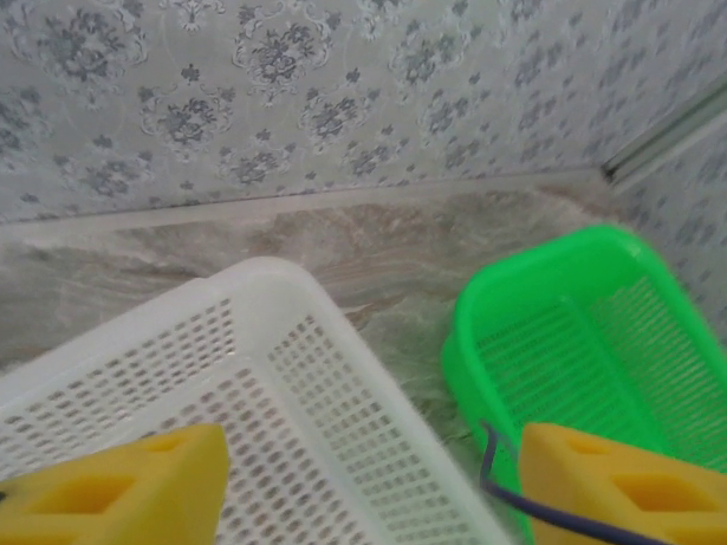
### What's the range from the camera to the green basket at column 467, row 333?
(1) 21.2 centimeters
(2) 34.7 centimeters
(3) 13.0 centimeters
(2)

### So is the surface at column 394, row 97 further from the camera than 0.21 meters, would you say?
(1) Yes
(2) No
(1)

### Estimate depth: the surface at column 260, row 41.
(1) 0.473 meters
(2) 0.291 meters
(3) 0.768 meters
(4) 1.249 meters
(2)

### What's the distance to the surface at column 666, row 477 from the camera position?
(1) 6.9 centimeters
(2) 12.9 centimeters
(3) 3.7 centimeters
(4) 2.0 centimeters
(1)

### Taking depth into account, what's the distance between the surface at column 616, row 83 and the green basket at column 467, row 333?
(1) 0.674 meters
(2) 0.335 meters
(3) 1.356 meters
(2)

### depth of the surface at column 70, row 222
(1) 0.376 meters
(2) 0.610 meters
(1)

